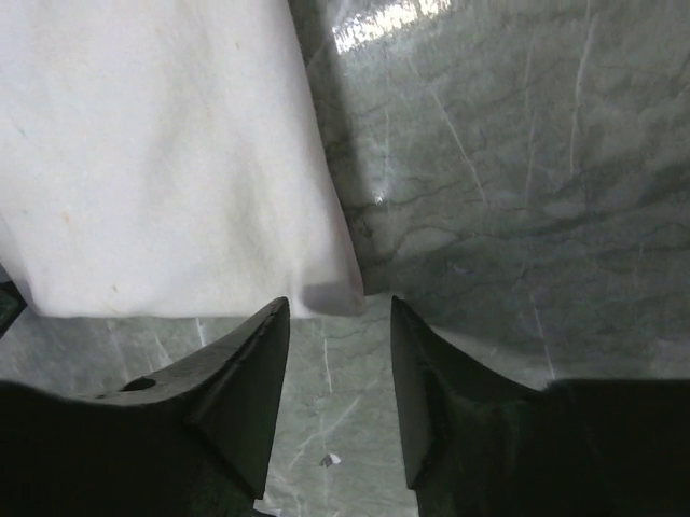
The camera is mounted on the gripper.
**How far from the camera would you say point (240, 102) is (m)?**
0.127 m.

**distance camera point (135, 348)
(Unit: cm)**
26.2 cm.

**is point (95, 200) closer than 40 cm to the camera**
Yep.

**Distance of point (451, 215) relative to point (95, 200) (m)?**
0.151 m.

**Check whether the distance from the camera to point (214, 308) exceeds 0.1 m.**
Yep.

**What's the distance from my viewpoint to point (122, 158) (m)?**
0.159 m.

